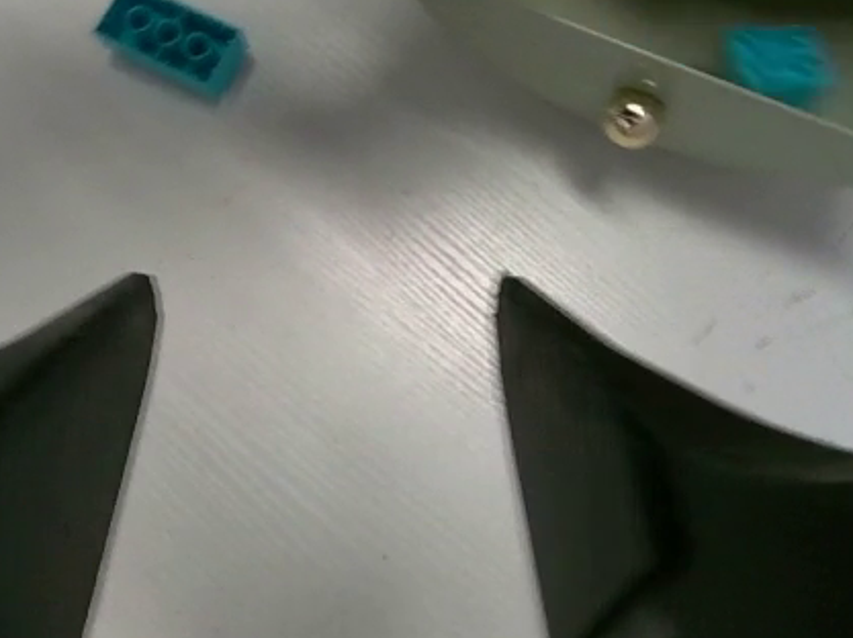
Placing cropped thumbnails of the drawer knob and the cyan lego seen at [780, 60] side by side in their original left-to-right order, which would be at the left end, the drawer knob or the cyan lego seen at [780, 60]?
The drawer knob

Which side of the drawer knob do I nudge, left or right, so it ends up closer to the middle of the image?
Right

